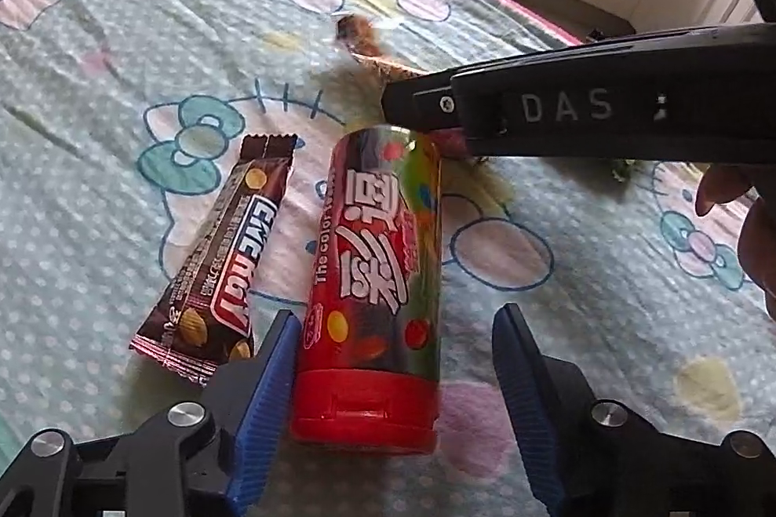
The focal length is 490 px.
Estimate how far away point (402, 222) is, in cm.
12.2
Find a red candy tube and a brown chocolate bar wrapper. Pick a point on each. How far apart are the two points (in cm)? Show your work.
Red candy tube: at (367, 373), depth: about 9.9 cm
Brown chocolate bar wrapper: at (197, 326), depth: about 11.3 cm
Offset in the image plane: about 4.4 cm
Depth offset = 11.3 - 9.9 = 1.4 cm
Distance = sqrt(offset in the image plane^2 + depth offset^2) = sqrt(4.4^2 + 1.4^2) = 4.6 cm
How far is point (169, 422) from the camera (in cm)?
7.3
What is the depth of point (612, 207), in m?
0.18
